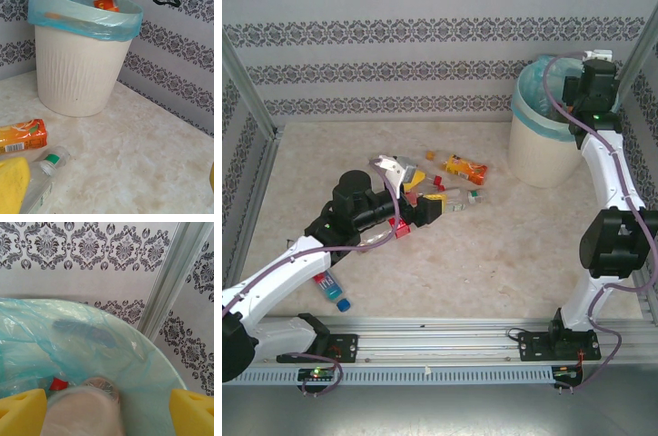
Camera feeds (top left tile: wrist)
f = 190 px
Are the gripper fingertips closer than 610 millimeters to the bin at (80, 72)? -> yep
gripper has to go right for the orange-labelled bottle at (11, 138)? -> nope
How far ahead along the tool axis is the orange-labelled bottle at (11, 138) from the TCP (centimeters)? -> 22.9 centimeters
